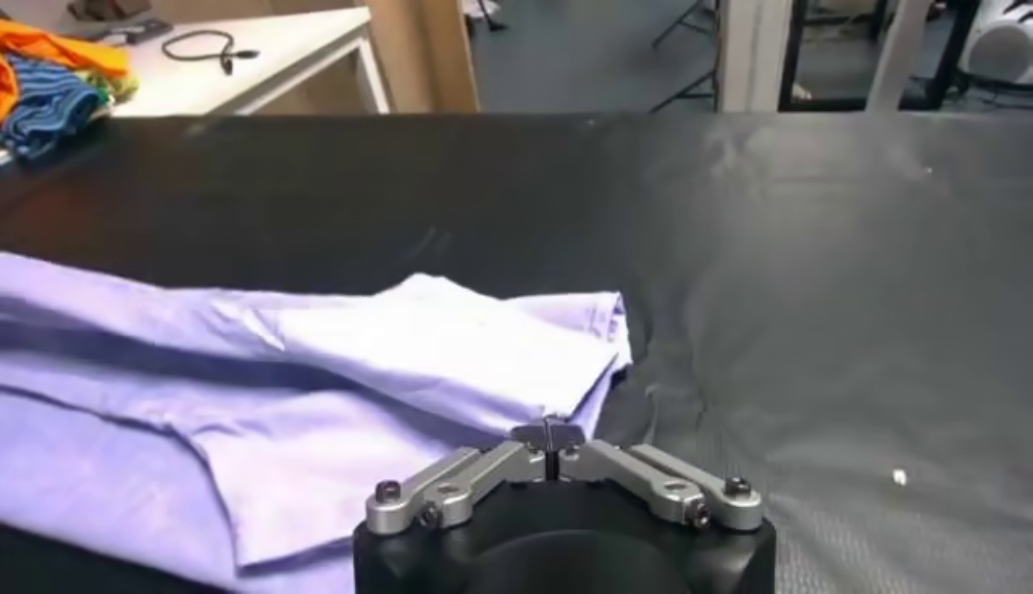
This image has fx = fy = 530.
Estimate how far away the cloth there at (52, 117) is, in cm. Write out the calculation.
Actual span ≈ 12.4 cm
Endpoints: (51, 149), (56, 65)
Span in pixels = √((56 − 51)² + (149 − 65)²) = 84 px
Distance from the camera = focal length × actual span ÷ span in pixels = 530 × 12.4 ÷ 84 = 78.2 cm
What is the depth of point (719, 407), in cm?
27.7
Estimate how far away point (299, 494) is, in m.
0.27
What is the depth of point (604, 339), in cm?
30.4
